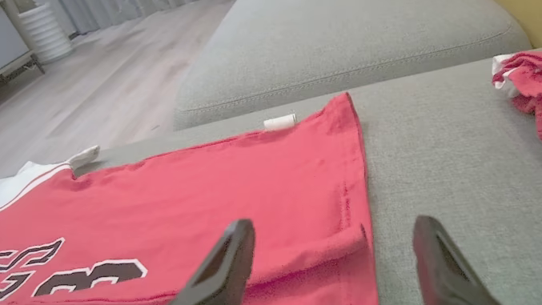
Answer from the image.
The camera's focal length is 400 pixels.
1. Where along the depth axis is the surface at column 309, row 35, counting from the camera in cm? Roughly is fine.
64 cm
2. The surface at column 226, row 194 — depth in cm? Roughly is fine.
28 cm
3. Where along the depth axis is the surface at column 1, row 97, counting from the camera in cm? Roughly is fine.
280 cm
